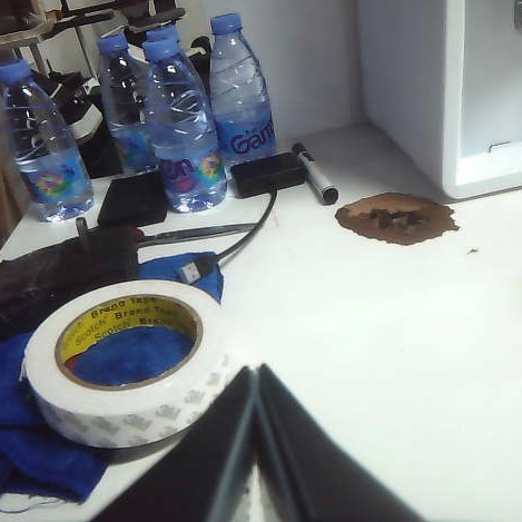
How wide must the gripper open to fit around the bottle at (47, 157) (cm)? Around 6.1 centimetres, I'd say.
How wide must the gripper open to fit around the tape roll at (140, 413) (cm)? Around 11.0 centimetres, I'd say.
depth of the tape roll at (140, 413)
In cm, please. The depth is 26.8 centimetres.
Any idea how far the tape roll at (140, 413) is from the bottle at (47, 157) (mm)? The distance is about 374 millimetres.
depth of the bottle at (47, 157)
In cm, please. 54.6 centimetres, roughly.
